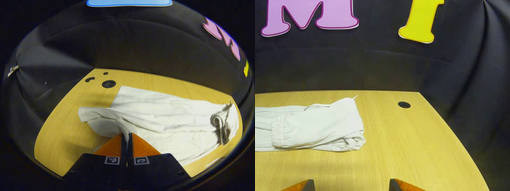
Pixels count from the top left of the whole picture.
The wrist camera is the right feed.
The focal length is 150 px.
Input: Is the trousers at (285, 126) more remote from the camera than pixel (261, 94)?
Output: No
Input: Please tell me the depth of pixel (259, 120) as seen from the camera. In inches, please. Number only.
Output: 15.0
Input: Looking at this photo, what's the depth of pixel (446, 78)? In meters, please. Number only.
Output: 0.735
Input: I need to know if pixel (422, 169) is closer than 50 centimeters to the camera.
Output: Yes
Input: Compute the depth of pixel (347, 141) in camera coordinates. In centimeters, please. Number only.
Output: 37.0
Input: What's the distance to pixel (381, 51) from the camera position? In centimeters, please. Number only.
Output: 59.6
